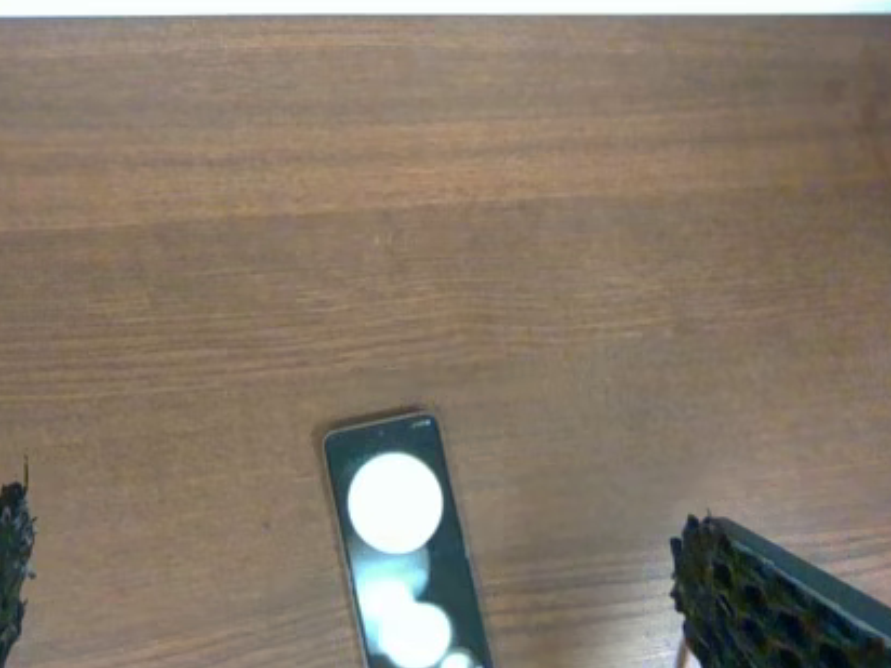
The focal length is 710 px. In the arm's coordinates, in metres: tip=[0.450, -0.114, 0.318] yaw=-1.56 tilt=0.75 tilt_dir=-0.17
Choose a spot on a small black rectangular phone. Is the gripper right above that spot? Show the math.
Small black rectangular phone: pixel (424, 647)
Going straight down, the gripper lands at: (272, 516)
Gap right in the picture ≈ 0.089 m
Gap up in the picture ≈ -0.072 m
Picture right, in the arm's axes = (cos(yaw), sin(yaw)) = (cos(-1.56), sin(-1.56)) = (0.011, -1.000)
Picture up, in the arm's axes = (-sin(yaw), cos(yaw)) = (1.000, 0.011)
Move = gap right · picture right + gap up · picture up = 0.089 · (0.011, -1.000) + (-0.072) · (1.000, 0.011) = (-0.071, -0.090) m
Target = tip + move = (0.450, -0.114) + (-0.071, -0.090) = (0.379, -0.204) m
Length of the move = √((-0.071)² + (-0.090)²) = 0.115 m
Lined up (within 0.02 m)? 0.115 ≥ 0.02, so no
